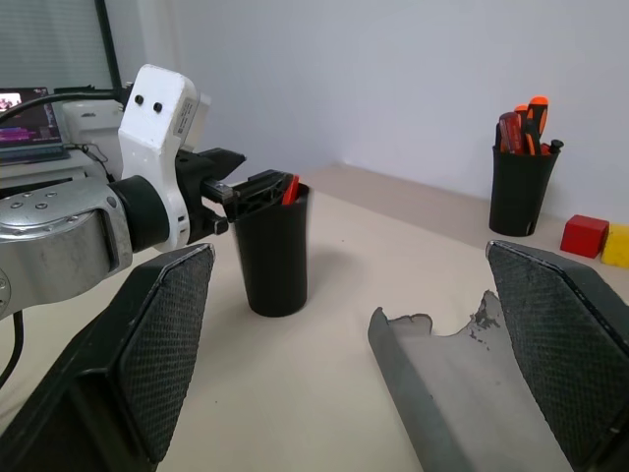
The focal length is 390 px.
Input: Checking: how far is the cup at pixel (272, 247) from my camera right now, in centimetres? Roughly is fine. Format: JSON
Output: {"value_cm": 32}
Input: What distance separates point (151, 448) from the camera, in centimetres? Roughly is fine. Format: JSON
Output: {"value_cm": 6}
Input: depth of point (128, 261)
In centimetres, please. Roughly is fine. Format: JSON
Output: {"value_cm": 23}
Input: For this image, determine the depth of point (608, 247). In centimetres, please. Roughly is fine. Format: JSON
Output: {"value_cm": 44}
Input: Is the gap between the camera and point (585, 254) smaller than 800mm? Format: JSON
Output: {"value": true}
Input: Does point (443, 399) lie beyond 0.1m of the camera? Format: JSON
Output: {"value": true}
